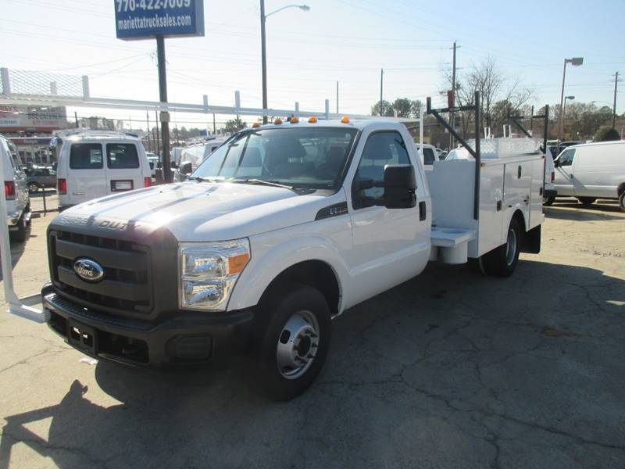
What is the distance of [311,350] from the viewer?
3.65 m

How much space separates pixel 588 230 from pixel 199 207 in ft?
34.2

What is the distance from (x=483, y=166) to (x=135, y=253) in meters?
4.05

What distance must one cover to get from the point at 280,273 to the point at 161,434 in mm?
1309

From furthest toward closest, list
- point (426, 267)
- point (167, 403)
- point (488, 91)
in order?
point (488, 91), point (426, 267), point (167, 403)

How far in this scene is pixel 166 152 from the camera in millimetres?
11609

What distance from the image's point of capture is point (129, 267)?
9.70 feet

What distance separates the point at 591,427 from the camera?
10.5 feet

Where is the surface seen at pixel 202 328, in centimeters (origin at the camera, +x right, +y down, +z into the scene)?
(-64, 55, 285)

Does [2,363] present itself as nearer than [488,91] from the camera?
Yes

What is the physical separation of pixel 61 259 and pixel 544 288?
18.7 ft

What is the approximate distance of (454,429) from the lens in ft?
10.5

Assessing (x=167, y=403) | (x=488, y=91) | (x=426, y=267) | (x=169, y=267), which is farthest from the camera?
(x=488, y=91)

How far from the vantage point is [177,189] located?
4160mm

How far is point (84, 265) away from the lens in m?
3.19

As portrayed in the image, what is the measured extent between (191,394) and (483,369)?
239 centimetres

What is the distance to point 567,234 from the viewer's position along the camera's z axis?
10.6m

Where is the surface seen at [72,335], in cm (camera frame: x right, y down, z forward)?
(-162, 68, 329)

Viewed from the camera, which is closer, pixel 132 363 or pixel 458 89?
pixel 132 363

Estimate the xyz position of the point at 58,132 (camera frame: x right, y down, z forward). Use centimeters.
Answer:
(-796, -320, 1530)

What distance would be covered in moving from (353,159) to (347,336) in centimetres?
182

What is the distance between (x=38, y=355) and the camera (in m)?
4.41

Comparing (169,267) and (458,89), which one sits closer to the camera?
(169,267)
